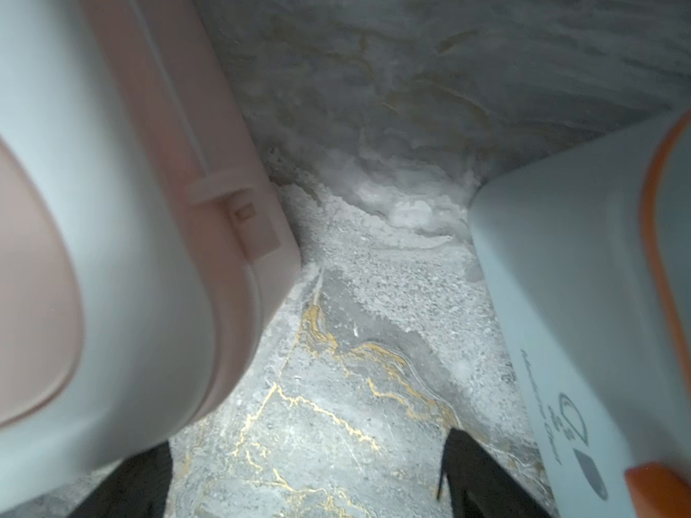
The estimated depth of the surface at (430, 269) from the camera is 21.2 cm.
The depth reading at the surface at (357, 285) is 21.2 cm.
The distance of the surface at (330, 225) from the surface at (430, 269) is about 6.5 cm.
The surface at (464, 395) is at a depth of 21.8 cm.
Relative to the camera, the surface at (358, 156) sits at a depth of 20.8 cm.
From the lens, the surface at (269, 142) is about 20.6 cm away.
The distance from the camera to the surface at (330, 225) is 21.0 cm.
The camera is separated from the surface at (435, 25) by 20.4 cm.
